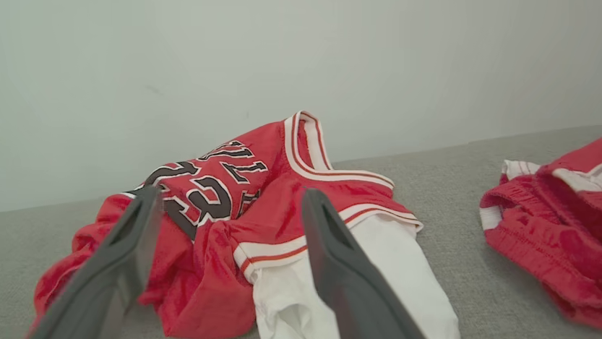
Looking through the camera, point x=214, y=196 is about 25 cm away.
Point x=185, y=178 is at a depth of 25 cm.
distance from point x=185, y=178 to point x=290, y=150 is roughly 14 cm
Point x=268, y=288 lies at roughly 22 cm from the camera.
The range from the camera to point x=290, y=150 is 36 cm.
